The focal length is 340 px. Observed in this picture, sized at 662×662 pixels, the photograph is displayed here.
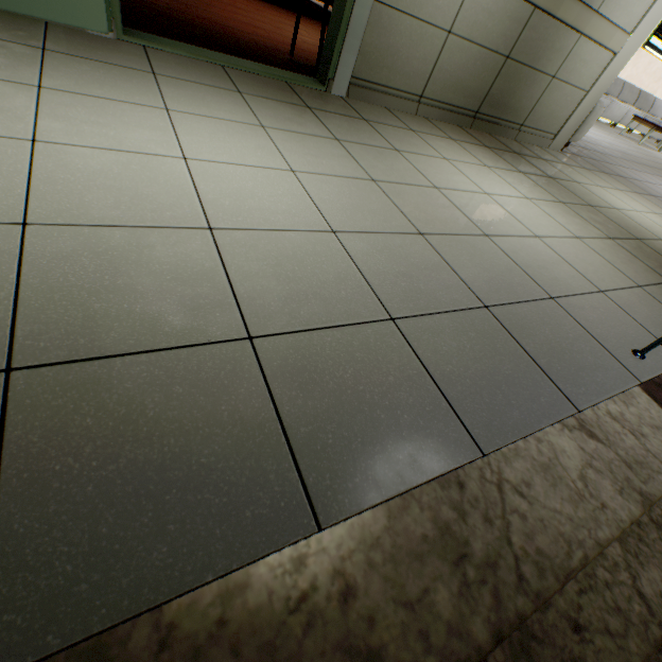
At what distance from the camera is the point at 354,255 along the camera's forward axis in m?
1.37

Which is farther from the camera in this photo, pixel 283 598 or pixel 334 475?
pixel 334 475

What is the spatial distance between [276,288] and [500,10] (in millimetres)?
3646

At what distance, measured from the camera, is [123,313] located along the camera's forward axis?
0.85 meters

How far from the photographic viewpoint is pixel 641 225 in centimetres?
329

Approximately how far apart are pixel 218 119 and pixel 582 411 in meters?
2.14

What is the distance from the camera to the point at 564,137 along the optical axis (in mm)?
4512

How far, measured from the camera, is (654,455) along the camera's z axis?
3.71ft

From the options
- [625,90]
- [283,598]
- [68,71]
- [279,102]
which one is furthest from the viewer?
[625,90]

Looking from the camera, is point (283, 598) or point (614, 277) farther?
point (614, 277)

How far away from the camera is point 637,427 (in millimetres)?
1203

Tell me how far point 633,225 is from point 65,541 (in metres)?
4.39

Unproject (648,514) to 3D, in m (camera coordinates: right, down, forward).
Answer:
(1.11, 0.64, 1.19)

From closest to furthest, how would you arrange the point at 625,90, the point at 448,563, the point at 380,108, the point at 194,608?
the point at 194,608 < the point at 448,563 < the point at 380,108 < the point at 625,90

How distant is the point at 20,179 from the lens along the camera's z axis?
1.05m

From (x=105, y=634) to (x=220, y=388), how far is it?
1.45ft

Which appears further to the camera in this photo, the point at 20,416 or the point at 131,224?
the point at 131,224

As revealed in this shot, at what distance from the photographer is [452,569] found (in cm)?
70

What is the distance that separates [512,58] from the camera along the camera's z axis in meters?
3.38

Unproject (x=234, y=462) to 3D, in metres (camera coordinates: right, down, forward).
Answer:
(-0.20, 0.27, 0.70)

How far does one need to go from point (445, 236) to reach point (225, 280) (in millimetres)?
1198

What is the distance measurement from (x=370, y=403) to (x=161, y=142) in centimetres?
143

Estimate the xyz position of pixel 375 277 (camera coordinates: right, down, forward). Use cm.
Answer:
(17, -20, 131)
